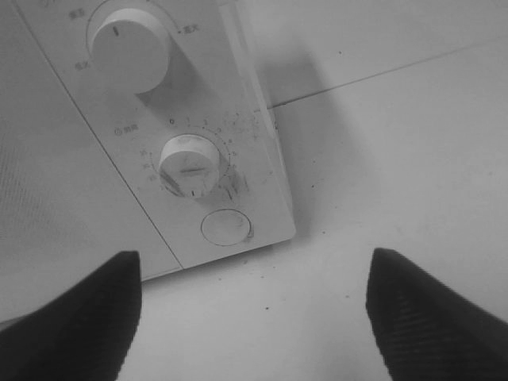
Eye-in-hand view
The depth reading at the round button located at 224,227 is 0.279 meters.
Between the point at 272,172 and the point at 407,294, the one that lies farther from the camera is the point at 272,172.
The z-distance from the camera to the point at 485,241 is 0.264 meters.
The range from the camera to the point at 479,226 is 0.276 meters.
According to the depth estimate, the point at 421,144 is 0.369 meters from the camera.
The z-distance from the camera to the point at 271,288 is 0.281 meters.
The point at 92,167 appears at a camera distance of 0.246 meters.
